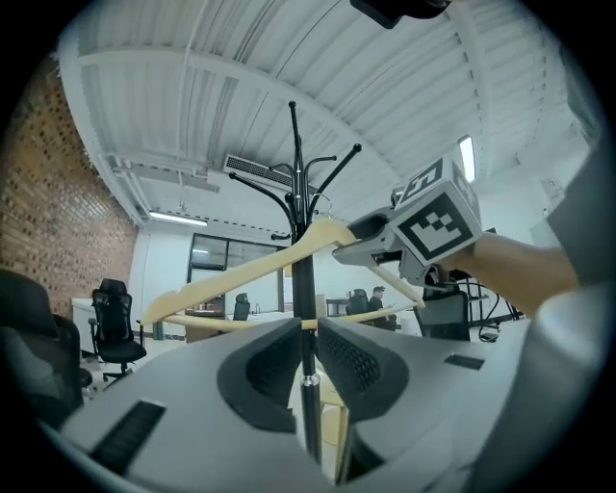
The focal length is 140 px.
1. Pixel (x=251, y=140) — depth?
A. 3.73m B. 6.26m C. 1.33m D. 2.22m
D. 2.22m
2. Could you work out the distance between pixel (x=226, y=220) and pixel (x=242, y=142)?
A. 3.61m B. 5.79m
A. 3.61m
3. Of pixel (x=242, y=142) and pixel (x=350, y=195), which one is farther from the camera?
A. pixel (x=242, y=142) B. pixel (x=350, y=195)
B. pixel (x=350, y=195)
